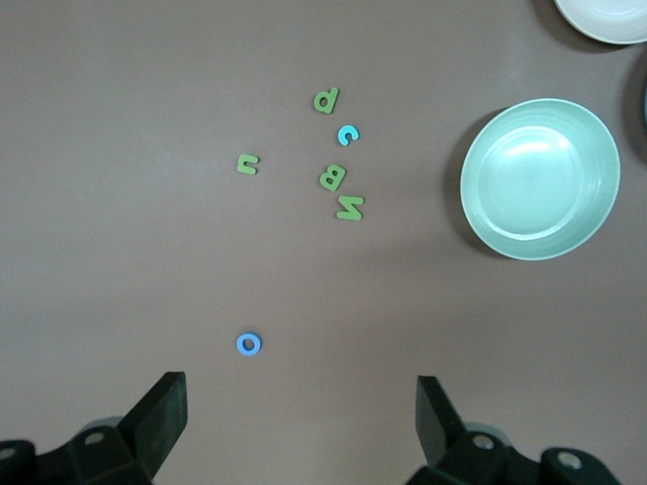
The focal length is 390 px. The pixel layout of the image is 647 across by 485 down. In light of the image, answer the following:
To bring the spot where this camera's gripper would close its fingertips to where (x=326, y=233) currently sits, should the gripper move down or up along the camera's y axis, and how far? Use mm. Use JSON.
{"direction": "up", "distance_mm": 79}

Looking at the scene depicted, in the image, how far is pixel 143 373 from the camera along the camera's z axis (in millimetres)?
557

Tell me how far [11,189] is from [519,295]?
691mm

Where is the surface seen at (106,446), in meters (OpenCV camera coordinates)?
(-0.057, 0.052, 0.101)

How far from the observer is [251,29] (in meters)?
0.47

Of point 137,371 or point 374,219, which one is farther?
point 137,371

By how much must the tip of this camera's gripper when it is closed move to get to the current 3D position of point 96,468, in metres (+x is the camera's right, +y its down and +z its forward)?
(-0.043, -0.010, -0.074)

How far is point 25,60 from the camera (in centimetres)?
47.9

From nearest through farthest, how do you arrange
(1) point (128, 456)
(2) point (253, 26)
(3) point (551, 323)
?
(1) point (128, 456)
(2) point (253, 26)
(3) point (551, 323)

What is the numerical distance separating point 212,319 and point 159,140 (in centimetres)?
24.7

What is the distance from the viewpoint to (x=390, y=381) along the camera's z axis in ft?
1.83

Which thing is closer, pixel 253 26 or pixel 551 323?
pixel 253 26

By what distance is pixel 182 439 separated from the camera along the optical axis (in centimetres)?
57.6

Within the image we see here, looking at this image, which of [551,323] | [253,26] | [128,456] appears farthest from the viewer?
[551,323]

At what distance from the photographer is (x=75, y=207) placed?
513 mm

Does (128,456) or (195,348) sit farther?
(195,348)

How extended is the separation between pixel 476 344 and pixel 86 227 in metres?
0.56

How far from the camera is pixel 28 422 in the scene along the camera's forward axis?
57.2cm

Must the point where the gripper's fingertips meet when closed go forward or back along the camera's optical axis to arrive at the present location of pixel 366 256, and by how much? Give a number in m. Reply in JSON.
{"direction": "forward", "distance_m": 0.361}

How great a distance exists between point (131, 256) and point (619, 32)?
0.67 m

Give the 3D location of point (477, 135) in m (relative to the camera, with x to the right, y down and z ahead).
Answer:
(0.181, -0.133, 0.468)

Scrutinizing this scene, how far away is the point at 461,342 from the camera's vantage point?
0.55 meters

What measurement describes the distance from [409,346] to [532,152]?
302 millimetres

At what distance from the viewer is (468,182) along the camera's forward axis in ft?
1.61

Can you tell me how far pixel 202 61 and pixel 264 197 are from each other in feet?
0.60

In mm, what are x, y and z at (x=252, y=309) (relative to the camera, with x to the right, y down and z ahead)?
(-102, 87, 539)

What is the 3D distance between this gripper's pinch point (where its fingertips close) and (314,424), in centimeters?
45.3
